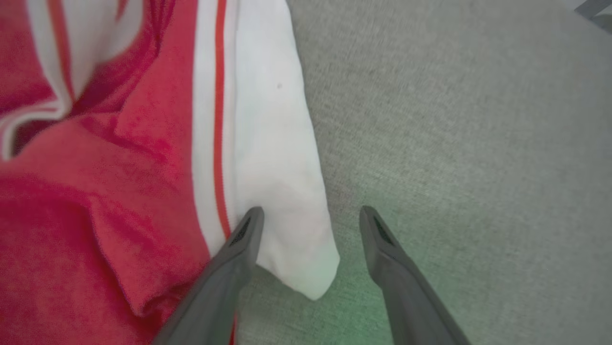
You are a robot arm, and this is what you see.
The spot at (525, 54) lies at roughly 148 mm from the camera.
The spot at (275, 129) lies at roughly 109 mm from the camera.
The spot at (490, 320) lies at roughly 123 mm from the camera.
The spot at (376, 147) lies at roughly 126 mm from the camera.
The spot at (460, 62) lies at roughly 143 mm from the camera.
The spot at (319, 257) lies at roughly 110 mm from the camera.
